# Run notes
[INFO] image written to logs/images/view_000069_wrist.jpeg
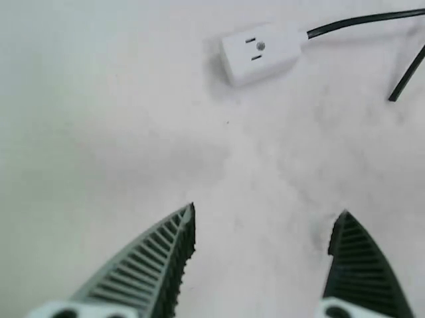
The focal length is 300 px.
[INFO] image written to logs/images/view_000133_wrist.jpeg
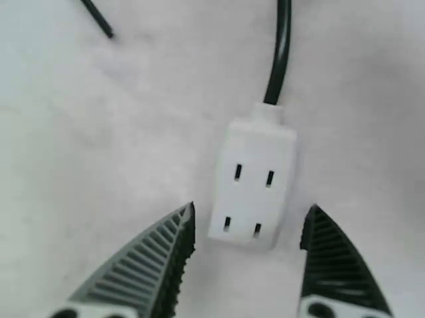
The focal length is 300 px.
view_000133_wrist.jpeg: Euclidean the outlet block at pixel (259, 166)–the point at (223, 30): 0.056 m
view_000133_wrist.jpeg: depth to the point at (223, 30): 0.120 m
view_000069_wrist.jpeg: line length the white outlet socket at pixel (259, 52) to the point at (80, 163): 0.146 m
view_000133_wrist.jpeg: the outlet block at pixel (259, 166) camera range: 0.114 m
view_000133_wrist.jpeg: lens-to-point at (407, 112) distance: 0.119 m
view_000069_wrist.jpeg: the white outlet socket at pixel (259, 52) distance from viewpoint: 0.194 m
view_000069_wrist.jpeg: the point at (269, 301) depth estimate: 0.204 m
